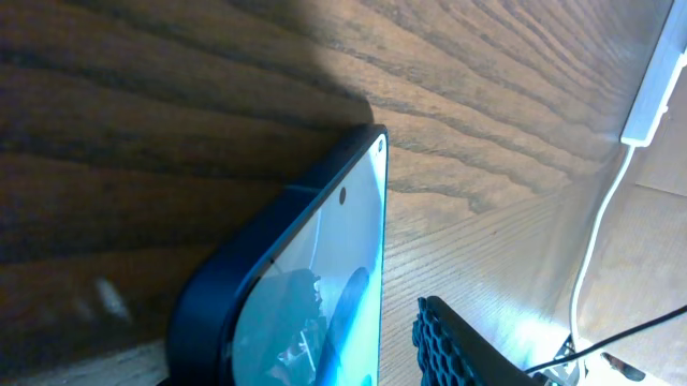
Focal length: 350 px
Please say whether the phone near (275, 321) lies to the right of the robot's hand. (yes/no) -> No.
How far away from the viewer does the phone near (275, 321) sit (mm)? Just the number. -> 67
